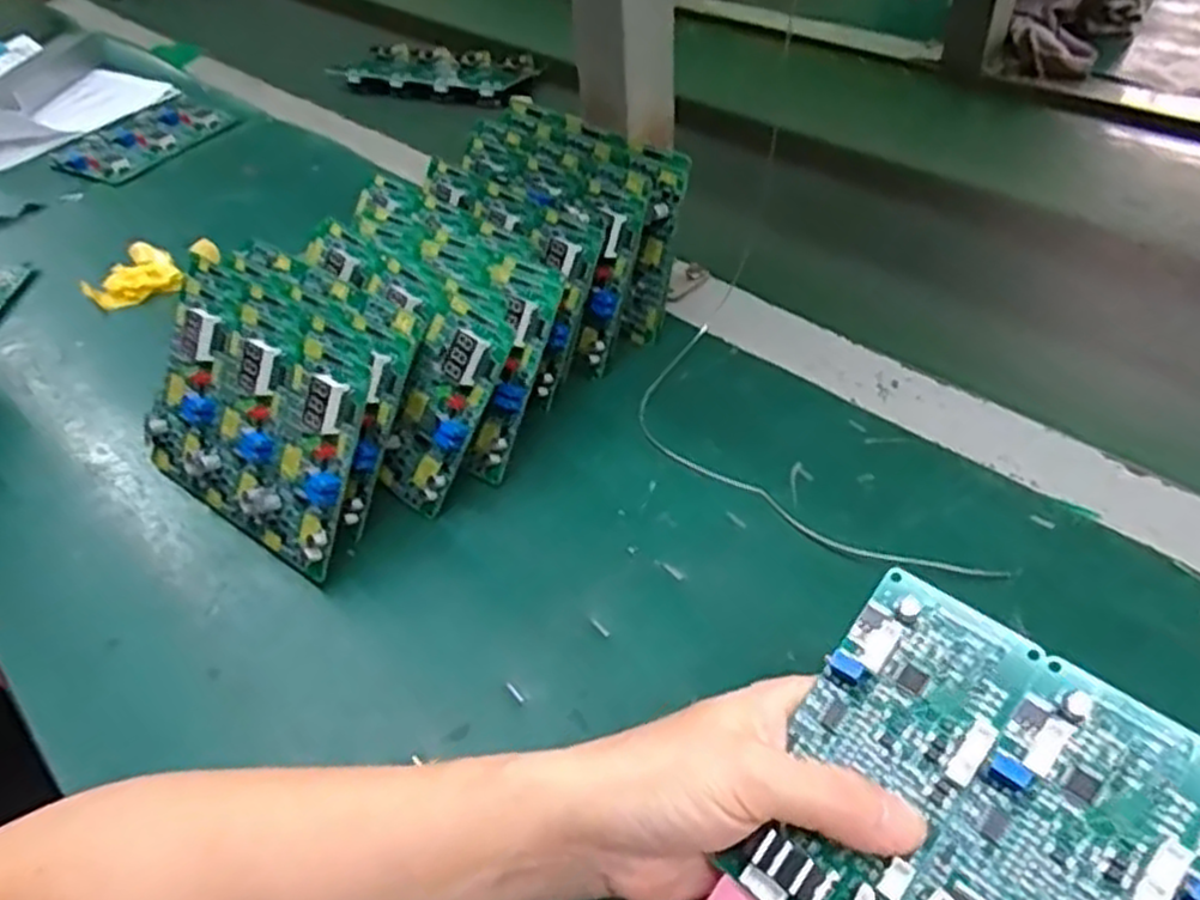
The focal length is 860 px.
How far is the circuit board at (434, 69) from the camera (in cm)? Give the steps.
Edges: (331, 67), (528, 85)
Real size ≈ 19.8 cm
Apparent size = sqrt((528 - 331)^2 + (85 - 67)^2) = 198 px
Depth = focal length * real size / apparent size = 860 * 19.8 / 198 = 86.0 cm
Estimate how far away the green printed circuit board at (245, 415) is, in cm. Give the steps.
Edges: (295, 261), (230, 523)
Real size ≈ 13.3 cm
Apparent size = sqrt((295 - 230)^2 + (523 - 261)^2) = 270 px
Depth = focal length * real size / apparent size = 860 * 13.3 / 270 = 42.4 cm
